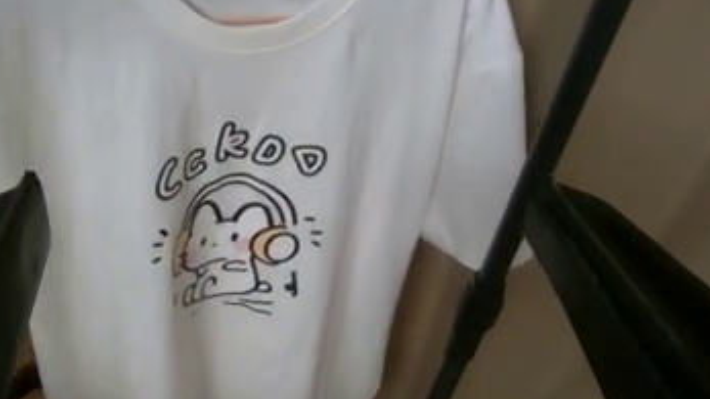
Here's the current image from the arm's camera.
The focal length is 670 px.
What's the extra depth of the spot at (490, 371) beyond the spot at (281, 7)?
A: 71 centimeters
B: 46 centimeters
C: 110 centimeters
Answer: B
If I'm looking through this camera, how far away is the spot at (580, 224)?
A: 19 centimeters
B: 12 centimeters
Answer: B
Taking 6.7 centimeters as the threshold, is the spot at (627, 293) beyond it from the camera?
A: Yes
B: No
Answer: A
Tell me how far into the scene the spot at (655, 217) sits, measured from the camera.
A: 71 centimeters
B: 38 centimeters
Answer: A
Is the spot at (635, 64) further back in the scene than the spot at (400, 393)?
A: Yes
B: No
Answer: B
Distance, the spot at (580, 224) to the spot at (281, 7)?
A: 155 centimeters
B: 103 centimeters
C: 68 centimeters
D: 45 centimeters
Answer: D
